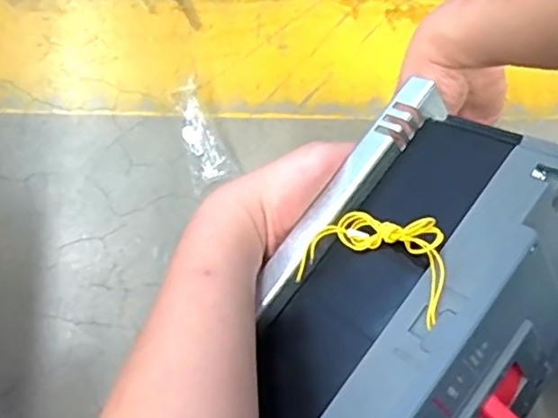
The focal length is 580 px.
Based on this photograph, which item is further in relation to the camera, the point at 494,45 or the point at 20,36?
the point at 20,36

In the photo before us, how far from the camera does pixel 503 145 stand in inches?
13.80

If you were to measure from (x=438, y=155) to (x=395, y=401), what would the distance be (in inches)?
6.33

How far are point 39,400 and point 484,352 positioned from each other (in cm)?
41.8

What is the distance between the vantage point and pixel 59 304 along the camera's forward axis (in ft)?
1.824

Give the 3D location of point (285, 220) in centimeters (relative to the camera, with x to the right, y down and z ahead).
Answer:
(0.4, 0.7, 37.4)

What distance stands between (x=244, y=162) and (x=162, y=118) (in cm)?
9.6

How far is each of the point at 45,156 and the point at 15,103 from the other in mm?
67

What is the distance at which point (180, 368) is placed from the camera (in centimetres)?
27.0

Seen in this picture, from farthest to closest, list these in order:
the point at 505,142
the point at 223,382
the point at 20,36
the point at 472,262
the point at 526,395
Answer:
1. the point at 20,36
2. the point at 526,395
3. the point at 505,142
4. the point at 472,262
5. the point at 223,382

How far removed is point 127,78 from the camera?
599mm

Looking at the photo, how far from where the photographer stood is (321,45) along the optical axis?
1.990 feet

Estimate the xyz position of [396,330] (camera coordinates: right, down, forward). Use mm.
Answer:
(64, 66, 318)

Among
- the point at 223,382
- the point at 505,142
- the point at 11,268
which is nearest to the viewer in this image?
the point at 223,382

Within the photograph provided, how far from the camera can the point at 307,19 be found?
61.1cm

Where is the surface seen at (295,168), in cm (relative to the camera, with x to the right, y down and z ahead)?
(1.1, -2.6, 37.0)

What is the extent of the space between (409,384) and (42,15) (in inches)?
21.29

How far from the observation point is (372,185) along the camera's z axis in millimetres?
375

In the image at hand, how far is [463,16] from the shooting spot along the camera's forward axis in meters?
0.381

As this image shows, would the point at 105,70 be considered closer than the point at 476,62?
No

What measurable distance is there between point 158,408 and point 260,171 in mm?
168

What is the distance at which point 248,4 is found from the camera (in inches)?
24.28

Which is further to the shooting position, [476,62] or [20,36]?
[20,36]
